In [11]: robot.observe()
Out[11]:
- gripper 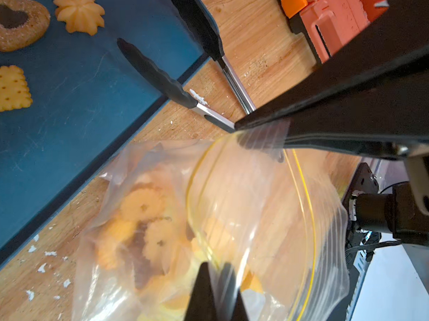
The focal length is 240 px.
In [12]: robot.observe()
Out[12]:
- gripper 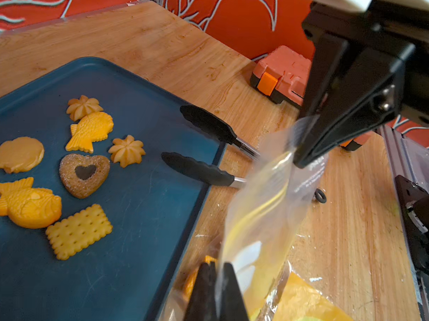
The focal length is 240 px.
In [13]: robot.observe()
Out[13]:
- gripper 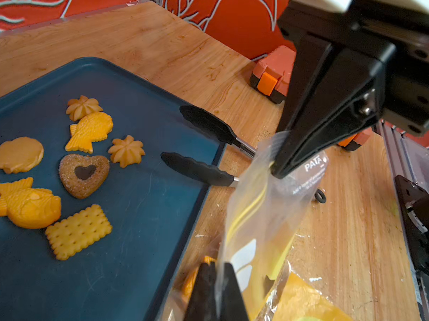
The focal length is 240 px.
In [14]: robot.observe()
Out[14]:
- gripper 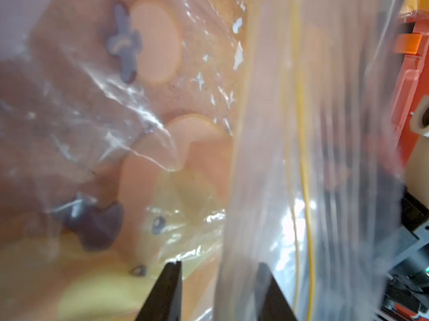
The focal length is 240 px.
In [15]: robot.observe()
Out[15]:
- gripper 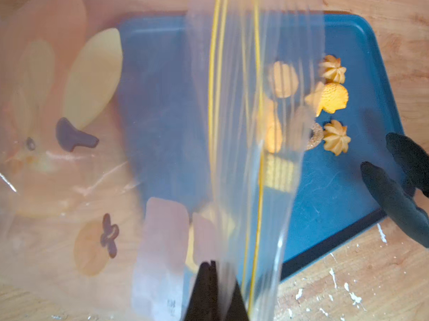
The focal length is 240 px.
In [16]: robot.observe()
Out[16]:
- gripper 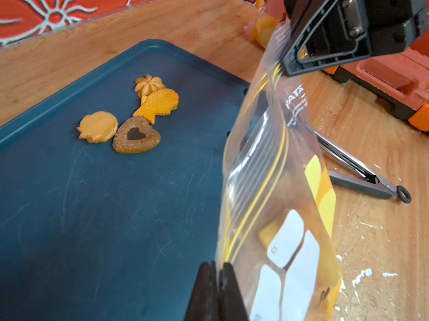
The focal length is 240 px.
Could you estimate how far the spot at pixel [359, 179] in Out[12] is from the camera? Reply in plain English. Looks like 17.6 in.
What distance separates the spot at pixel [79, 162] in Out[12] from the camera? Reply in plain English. Approximately 10.5 in.
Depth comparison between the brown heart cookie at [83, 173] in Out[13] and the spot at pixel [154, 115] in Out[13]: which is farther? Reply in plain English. The spot at pixel [154, 115] in Out[13] is deeper.
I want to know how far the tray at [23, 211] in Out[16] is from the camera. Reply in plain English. About 8.7 in from the camera.
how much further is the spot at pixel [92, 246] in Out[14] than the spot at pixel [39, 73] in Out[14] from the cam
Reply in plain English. That's about 1.1 in.
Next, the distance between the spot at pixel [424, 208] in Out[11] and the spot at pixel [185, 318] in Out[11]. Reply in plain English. It's about 4.2 in.
